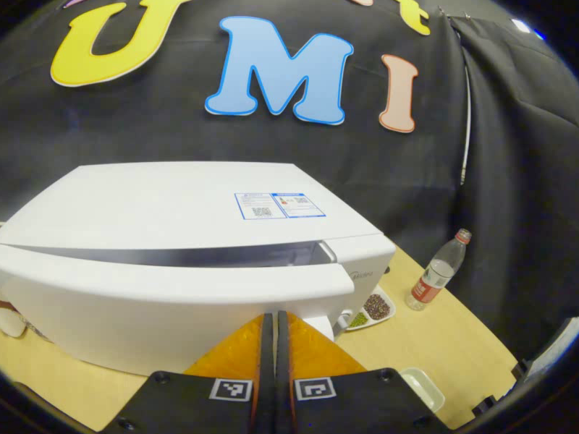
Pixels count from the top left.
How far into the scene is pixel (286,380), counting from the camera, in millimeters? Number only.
71
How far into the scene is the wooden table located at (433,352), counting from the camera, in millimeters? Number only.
336
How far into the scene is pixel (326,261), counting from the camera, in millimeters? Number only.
195
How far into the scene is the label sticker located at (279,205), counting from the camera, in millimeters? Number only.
252
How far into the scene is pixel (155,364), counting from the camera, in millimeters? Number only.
154
